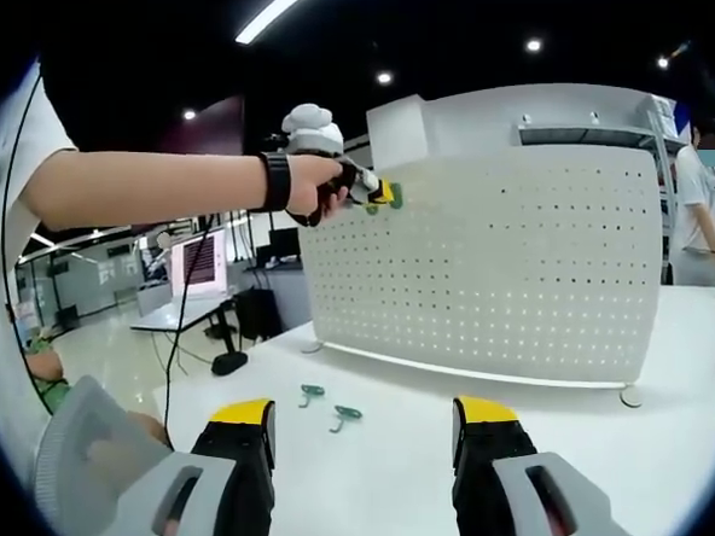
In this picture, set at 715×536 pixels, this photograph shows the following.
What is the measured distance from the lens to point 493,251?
0.34 meters

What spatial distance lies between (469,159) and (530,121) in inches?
79.20

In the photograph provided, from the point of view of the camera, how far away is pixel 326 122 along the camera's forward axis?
277mm

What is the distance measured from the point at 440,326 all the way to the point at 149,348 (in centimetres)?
378.6

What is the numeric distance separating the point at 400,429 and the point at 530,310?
0.26m

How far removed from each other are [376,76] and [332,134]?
9.985ft

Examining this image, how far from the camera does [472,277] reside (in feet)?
1.20

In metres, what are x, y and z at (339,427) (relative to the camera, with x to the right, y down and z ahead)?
(-0.026, 0.226, 0.311)

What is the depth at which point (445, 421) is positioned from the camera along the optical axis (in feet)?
0.96

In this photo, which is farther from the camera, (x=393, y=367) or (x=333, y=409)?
(x=393, y=367)

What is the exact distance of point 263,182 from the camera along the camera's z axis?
0.715 feet

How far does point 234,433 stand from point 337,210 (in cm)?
46.8

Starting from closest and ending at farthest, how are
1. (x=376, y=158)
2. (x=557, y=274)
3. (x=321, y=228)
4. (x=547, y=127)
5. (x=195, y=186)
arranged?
(x=195, y=186), (x=557, y=274), (x=321, y=228), (x=547, y=127), (x=376, y=158)

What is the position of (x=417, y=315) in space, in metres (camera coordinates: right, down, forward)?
(0.106, 0.084, 0.439)

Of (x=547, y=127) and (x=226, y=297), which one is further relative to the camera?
(x=547, y=127)

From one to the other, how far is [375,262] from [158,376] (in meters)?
2.69

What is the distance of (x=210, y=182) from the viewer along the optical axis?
18.6 centimetres

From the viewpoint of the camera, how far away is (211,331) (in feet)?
9.73

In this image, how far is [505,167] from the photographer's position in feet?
0.99

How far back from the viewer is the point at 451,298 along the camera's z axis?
39.4 cm

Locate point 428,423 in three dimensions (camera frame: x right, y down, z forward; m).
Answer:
(0.098, 0.215, 0.298)

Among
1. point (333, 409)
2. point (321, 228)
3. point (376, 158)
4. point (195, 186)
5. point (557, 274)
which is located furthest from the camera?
point (376, 158)

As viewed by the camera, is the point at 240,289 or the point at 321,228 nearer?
the point at 321,228
